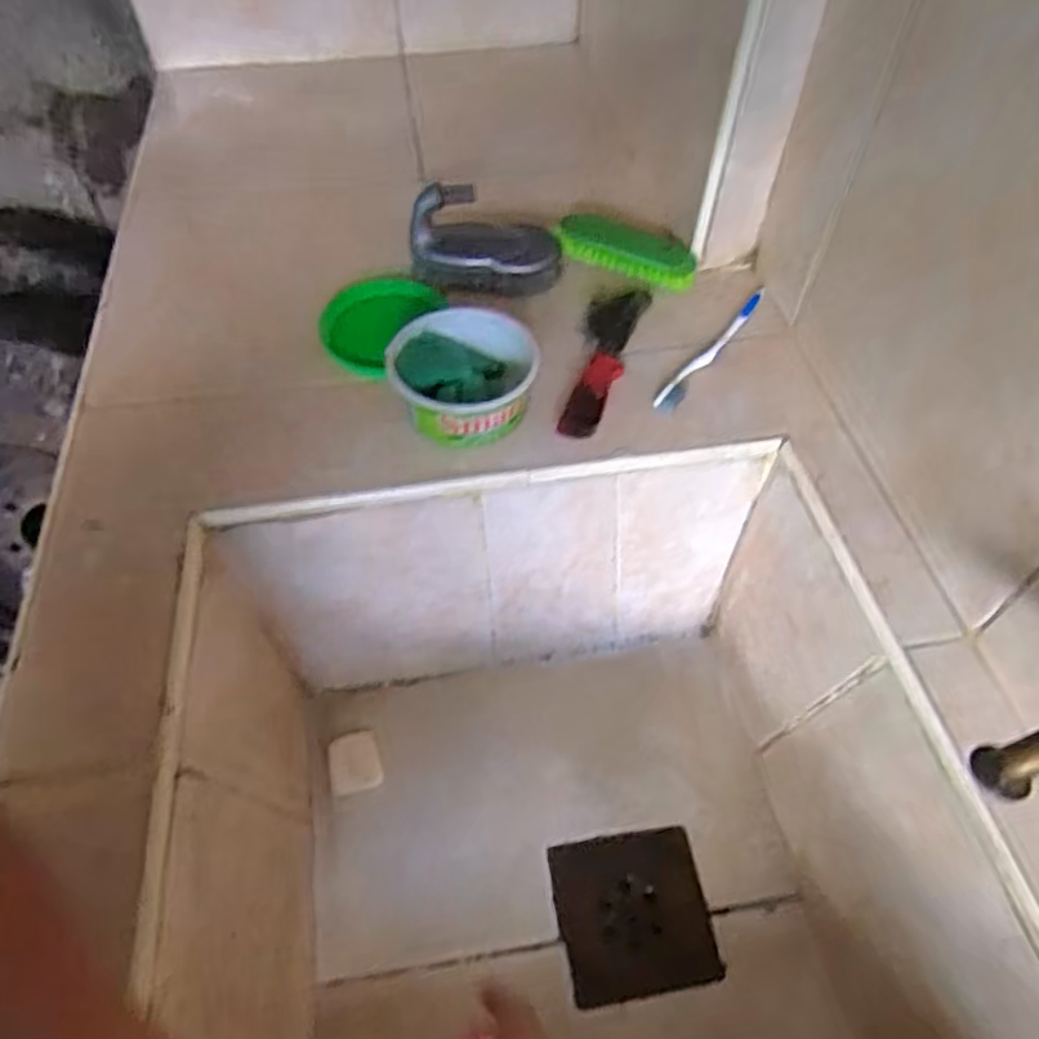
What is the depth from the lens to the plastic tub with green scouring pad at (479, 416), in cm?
58.0
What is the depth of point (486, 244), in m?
0.617
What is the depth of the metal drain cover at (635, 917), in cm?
53.5
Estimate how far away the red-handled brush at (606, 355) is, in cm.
61.7
